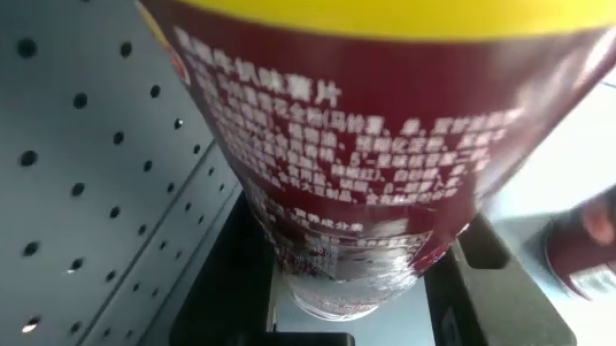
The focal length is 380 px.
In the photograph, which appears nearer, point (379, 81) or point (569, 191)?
point (379, 81)

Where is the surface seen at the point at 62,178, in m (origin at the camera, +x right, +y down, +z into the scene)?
(-0.086, 0.002, 0.133)

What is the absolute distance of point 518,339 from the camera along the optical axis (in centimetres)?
6.7

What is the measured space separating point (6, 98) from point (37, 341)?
0.339ft

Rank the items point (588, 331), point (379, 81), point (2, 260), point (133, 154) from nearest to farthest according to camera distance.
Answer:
point (379, 81), point (2, 260), point (133, 154), point (588, 331)

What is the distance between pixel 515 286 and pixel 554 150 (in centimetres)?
22.8

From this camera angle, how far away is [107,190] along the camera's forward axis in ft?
0.506

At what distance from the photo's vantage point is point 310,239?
0.065 m

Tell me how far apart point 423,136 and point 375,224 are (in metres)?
0.020

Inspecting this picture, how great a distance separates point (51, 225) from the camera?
13.7 cm

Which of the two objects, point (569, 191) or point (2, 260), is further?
point (569, 191)

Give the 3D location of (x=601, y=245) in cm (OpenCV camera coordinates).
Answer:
(14.7, 3.6, 18.3)

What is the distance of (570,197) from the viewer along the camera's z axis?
241 mm

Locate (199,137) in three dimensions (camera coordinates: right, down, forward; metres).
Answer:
(-0.056, -0.019, 0.197)

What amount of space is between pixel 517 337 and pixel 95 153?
0.472 ft

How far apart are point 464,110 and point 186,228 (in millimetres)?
206

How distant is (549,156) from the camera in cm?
25.6

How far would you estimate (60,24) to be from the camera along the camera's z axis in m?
0.111

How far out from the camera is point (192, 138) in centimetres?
19.3

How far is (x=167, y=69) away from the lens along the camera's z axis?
15.7 cm

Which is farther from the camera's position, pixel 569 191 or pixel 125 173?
pixel 569 191

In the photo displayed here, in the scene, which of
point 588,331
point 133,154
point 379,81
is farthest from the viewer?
point 588,331

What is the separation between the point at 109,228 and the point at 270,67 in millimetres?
155
